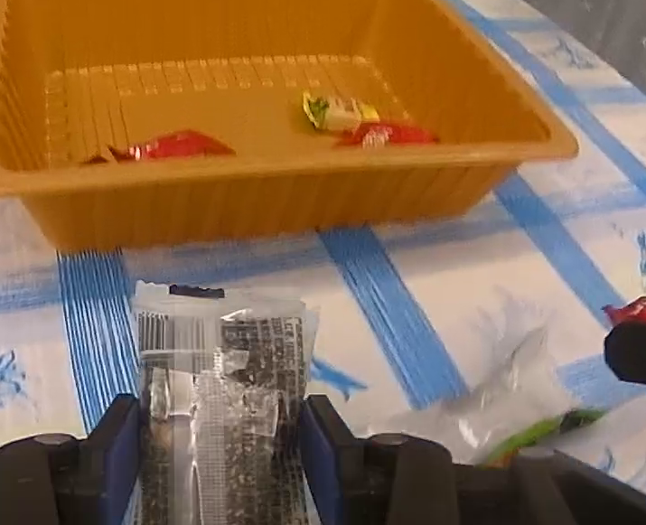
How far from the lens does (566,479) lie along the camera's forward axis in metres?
0.09

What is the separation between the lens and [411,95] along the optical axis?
0.41m

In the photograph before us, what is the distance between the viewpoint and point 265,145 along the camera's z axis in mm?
358

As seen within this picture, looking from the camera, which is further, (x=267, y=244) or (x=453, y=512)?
(x=267, y=244)

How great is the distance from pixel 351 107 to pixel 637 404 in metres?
0.22

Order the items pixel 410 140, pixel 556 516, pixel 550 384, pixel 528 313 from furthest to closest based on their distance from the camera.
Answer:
1. pixel 410 140
2. pixel 528 313
3. pixel 550 384
4. pixel 556 516

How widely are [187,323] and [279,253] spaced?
0.15 m

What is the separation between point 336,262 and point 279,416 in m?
0.17

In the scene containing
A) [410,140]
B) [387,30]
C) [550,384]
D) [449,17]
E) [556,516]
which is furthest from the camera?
[387,30]

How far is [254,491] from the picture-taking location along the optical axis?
5.54 inches

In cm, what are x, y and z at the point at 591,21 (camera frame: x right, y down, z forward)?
(50.9, -43.6, 112.6)

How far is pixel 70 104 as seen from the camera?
35.5cm

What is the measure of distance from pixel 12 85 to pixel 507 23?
1.425 feet

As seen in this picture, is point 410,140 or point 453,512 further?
point 410,140

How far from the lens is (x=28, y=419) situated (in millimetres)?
220

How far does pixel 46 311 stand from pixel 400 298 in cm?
15.2

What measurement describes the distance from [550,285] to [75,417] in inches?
8.97

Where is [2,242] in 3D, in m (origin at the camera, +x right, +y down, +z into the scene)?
(-0.143, -0.009, 0.278)

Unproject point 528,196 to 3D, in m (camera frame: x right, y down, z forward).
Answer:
(0.119, -0.037, 0.375)

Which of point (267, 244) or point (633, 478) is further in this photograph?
point (267, 244)

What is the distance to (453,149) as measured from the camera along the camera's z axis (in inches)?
11.14

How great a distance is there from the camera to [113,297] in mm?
268

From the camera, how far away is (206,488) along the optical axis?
0.456 feet
